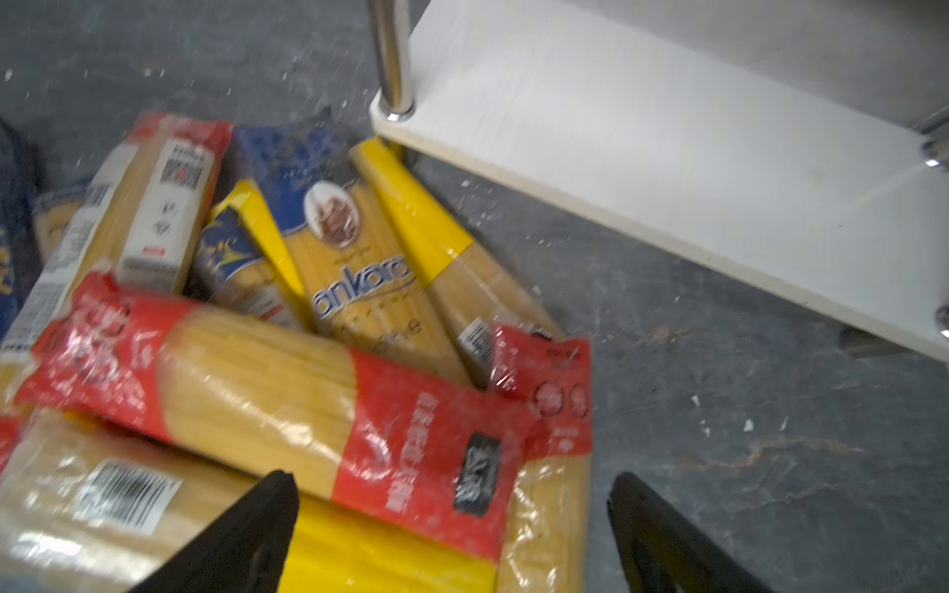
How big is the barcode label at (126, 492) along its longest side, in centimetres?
Looks like 4.0 centimetres.
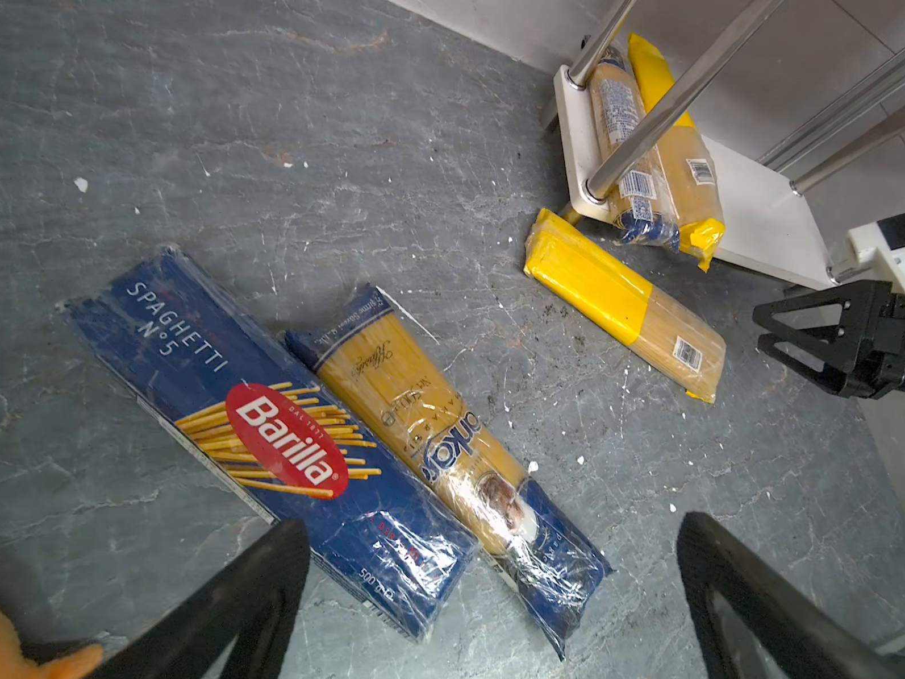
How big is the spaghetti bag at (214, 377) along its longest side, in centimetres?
Looks like 25.7 centimetres.
